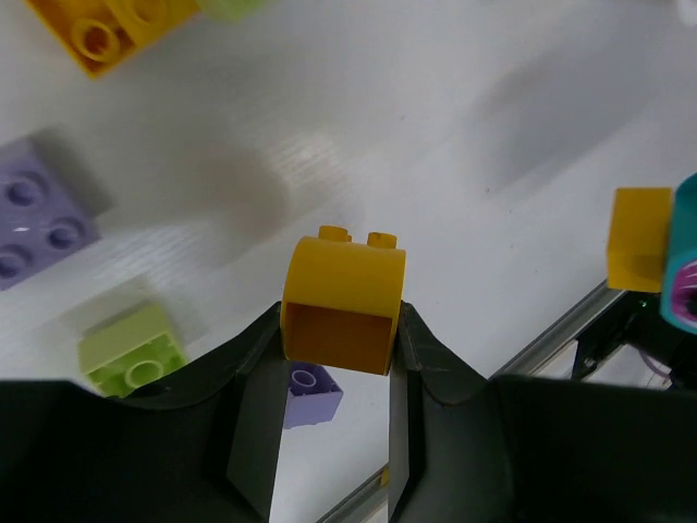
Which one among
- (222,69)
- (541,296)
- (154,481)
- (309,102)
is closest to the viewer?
(154,481)

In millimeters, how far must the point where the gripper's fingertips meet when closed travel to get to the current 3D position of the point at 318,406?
87

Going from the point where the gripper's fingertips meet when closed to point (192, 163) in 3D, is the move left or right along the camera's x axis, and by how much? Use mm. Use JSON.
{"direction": "left", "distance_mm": 52}

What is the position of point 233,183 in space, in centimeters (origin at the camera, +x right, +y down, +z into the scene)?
(-4.5, -3.2, 16.9)

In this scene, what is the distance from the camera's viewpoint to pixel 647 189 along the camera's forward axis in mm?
168

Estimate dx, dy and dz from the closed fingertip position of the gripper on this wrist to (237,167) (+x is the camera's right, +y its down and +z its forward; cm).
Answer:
(-3.7, -5.5, 1.7)

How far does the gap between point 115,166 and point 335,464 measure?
252 mm

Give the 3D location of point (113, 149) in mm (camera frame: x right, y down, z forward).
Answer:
(-78, -38, 141)

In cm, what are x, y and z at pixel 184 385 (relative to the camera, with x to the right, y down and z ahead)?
(-3.0, 2.2, 7.7)

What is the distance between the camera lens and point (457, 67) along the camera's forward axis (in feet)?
0.666

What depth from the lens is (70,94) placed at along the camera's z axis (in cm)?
12.8

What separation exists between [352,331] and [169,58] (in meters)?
0.106

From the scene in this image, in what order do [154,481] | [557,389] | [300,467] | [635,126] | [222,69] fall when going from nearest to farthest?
[557,389]
[154,481]
[222,69]
[300,467]
[635,126]

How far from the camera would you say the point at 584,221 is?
34.4 centimetres

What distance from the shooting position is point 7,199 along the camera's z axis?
11.4cm

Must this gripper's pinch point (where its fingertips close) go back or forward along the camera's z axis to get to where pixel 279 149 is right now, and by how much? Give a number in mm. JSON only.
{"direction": "forward", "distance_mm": 24}

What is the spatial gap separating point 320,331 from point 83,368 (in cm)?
8.8

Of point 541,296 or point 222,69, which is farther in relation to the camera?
point 541,296

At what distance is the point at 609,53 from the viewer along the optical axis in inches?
10.28

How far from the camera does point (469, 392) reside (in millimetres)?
73

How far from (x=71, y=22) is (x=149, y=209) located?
0.064 m

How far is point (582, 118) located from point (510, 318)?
0.524 feet

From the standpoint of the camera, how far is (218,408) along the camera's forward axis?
7.2 centimetres

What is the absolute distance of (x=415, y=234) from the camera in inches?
9.49

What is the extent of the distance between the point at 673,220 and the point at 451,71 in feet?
0.377

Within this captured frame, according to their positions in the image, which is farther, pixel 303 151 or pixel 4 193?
pixel 303 151

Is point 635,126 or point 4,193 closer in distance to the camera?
point 4,193
